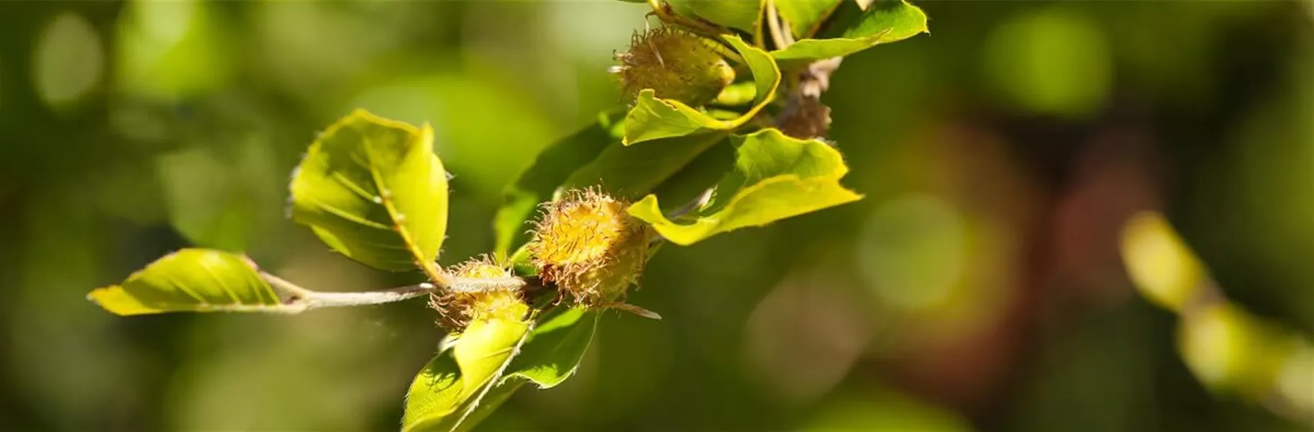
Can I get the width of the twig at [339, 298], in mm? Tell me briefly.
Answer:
Looks like 2 mm.
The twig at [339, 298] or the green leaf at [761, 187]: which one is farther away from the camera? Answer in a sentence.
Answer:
The twig is the more distant one.
